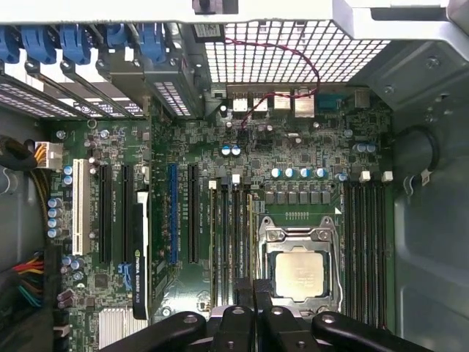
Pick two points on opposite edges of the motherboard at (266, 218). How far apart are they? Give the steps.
True size ≈ 31.4 cm
Endpoints: (49, 234), (391, 209)
Size in the image = √((391 - 49)² + (234 - 209)²) = 343 px
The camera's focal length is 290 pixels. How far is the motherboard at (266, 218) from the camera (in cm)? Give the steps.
Distance from the camera = focal length × true size / size in the image = 290 × 31.4 / 343 = 26.5 cm
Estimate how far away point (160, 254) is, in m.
0.218
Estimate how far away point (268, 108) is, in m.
0.258
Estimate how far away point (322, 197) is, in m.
0.264
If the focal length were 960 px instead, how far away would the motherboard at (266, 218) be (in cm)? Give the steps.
Distance from the camera = focal length × true size / size in the image = 960 × 31.4 / 343 = 87.9 cm
